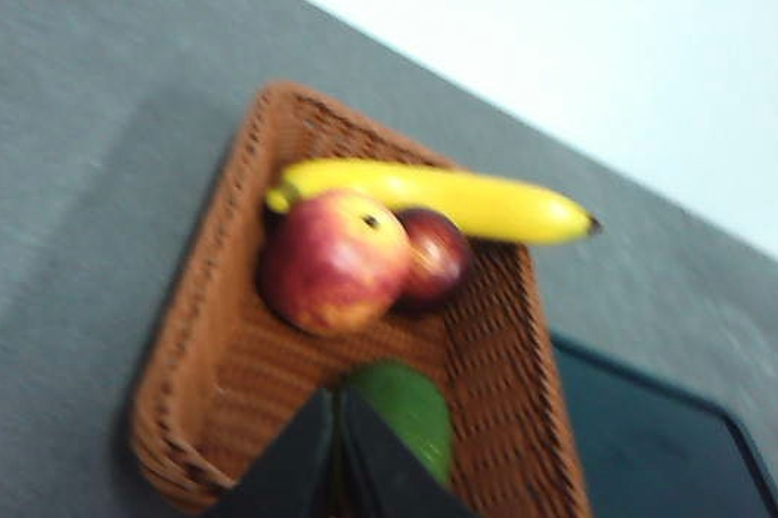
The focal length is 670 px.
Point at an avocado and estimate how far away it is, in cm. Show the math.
Location: (409, 416)
Edges: (372, 364), (452, 451)
Size in pixels = sqrt((452 - 372)^2 + (451 - 364)^2) = 118 px
True size ≈ 4.9 cm
Depth = focal length * true size / size in pixels = 670 * 4.9 / 118 = 27.8 cm
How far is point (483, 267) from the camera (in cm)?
42.8
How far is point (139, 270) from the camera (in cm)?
33.3
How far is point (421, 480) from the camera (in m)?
0.087
